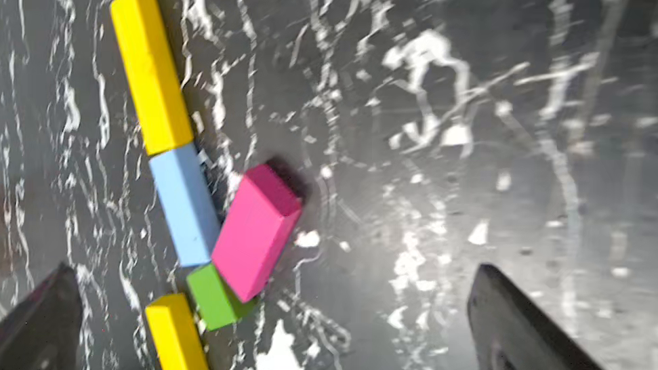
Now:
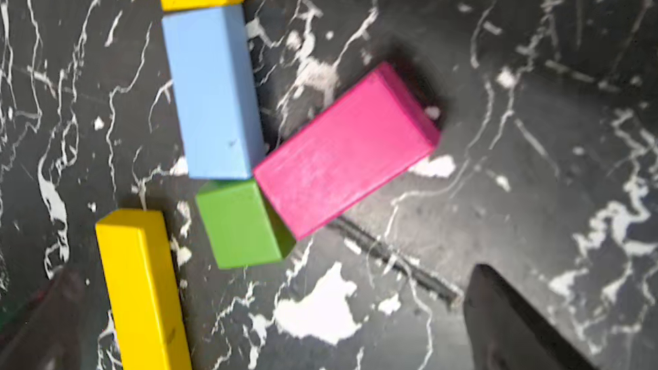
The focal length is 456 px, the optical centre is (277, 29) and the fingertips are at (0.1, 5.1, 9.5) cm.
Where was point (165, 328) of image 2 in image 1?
out of view
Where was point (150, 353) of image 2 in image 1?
out of view
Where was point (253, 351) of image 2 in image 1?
out of view
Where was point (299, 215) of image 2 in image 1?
[238, 284]
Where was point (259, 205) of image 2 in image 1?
[217, 280]
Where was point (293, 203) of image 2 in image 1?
[231, 277]
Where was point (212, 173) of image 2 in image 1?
[191, 261]
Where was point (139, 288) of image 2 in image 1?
[172, 350]
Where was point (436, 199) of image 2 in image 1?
[316, 264]
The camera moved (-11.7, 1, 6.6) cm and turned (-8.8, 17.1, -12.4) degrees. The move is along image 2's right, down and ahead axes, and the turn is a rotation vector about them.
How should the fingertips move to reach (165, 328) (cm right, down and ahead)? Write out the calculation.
Same point in image 1: out of view, so can't triangulate
Estimated depth ≈ 19.8 cm
Right of the camera ≈ -4.8 cm
Down from the camera ≈ 12.1 cm
From the fingertips = (right, down, depth) − fingertips = (-4.8, 12.1, 19.8) − (0.1, 5.1, 9.5) = (-4.9, 7.0, 10.3) cm
Would the fingertips close on that exact spot? no
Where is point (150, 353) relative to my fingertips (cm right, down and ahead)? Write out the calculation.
Same point in image 1: out of view, so can't triangulate
Estimated depth ≈ 20.1 cm
Right of the camera ≈ -5.6 cm
Down from the camera ≈ 13.3 cm
From the fingertips = (right, down, depth) − fingertips = (-5.6, 13.3, 20.1) − (0.1, 5.1, 9.5) = (-5.7, 8.2, 10.6) cm
Would the fingertips close on that exact spot? no
